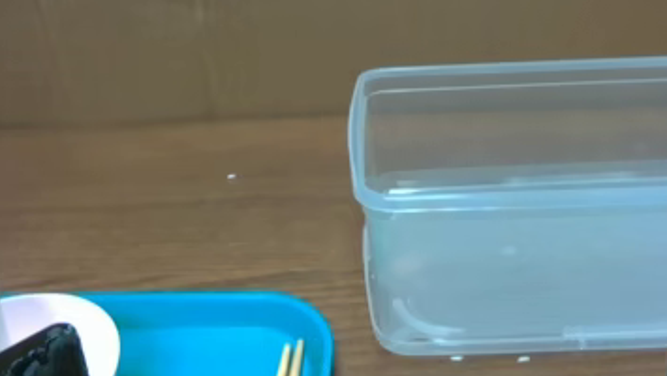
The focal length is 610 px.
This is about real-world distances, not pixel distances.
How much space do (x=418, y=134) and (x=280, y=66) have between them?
21.8 centimetres

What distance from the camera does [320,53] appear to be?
23.77 inches

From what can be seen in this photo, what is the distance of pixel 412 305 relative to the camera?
0.33 meters

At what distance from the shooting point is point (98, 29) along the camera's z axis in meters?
0.60

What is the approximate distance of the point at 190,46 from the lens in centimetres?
60.6

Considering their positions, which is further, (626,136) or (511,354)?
(626,136)

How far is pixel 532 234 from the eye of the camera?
0.29m

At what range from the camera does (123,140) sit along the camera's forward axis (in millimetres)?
623

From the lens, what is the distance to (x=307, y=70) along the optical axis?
2.016 ft

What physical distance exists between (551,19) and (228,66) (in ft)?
1.07

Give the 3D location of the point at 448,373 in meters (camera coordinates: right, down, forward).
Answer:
(0.062, 0.099, 0.332)

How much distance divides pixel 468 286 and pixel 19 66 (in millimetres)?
526

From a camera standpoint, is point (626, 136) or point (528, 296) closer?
point (528, 296)

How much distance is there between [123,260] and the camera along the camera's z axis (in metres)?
0.45

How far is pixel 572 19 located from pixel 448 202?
383 mm

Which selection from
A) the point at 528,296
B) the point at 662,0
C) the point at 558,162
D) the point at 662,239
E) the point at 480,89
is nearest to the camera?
the point at 662,239

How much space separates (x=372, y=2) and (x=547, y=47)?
181mm

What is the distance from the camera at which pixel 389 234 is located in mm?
296

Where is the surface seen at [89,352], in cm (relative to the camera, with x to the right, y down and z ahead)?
(-11.3, 7.6, 30.0)

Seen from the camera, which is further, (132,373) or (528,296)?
(132,373)

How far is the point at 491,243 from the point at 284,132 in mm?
351

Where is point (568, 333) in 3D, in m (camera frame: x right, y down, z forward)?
(0.130, 0.080, 0.334)

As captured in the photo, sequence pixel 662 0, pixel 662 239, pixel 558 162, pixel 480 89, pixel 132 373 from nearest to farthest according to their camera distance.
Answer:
1. pixel 662 239
2. pixel 132 373
3. pixel 480 89
4. pixel 558 162
5. pixel 662 0
